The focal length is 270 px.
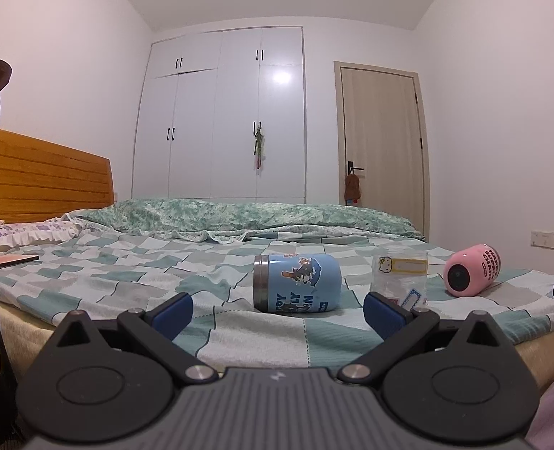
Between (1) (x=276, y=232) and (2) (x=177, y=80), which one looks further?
(2) (x=177, y=80)

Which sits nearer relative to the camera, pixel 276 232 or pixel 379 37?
pixel 276 232

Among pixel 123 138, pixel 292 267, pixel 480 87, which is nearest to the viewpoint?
pixel 292 267

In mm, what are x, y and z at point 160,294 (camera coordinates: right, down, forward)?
(-174, 104, 366)

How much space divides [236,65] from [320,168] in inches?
53.07

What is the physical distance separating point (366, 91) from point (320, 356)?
263.8 cm

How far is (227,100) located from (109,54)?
1.269 meters

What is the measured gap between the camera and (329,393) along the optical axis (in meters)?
0.052

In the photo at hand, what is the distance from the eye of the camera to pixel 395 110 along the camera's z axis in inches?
89.64

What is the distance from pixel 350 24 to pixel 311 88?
1014 millimetres

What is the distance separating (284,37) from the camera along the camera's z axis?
229.0 cm

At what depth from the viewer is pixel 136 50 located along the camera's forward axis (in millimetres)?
2113

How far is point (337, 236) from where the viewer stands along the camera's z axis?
108.6cm

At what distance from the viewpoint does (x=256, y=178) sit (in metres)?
2.362

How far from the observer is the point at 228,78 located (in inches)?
91.80

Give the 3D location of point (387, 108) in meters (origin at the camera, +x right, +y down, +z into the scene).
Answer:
(1.070, -1.138, 2.281)

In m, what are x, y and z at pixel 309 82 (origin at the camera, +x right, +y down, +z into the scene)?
(0.305, -1.360, 2.304)

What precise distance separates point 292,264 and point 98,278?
1.134 ft

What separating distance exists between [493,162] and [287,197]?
68.02 inches

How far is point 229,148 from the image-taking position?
2362 millimetres

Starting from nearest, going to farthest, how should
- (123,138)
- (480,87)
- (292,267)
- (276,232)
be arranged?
(292,267)
(276,232)
(480,87)
(123,138)

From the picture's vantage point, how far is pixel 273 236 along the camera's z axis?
110.7cm
